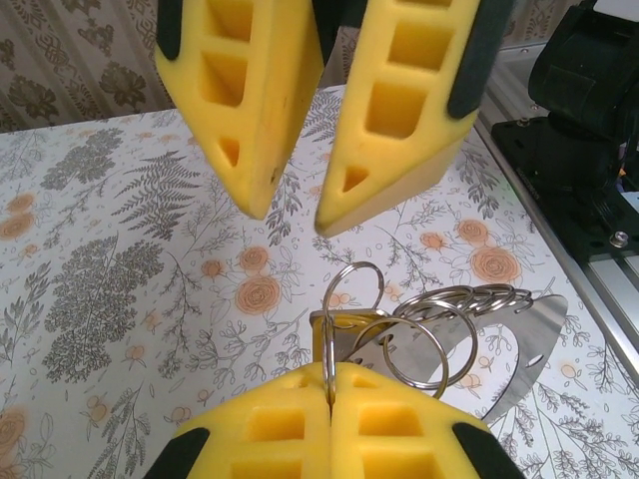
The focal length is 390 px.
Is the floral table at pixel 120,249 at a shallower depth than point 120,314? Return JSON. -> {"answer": false}
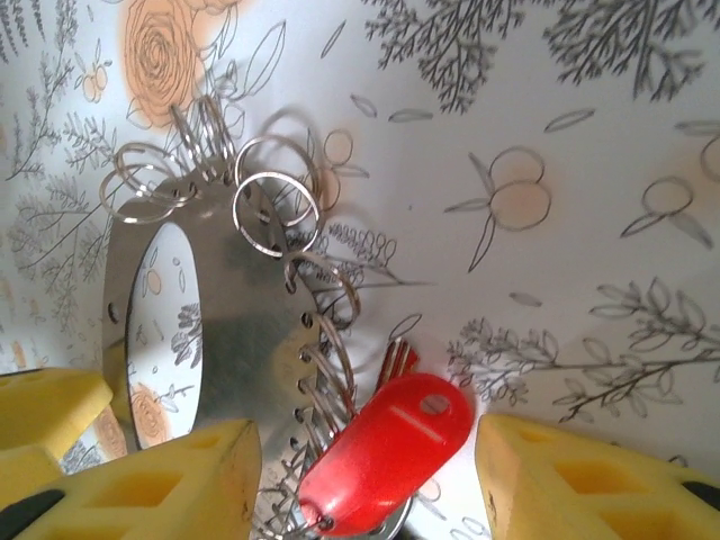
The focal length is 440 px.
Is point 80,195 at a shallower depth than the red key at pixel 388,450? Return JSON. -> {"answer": false}
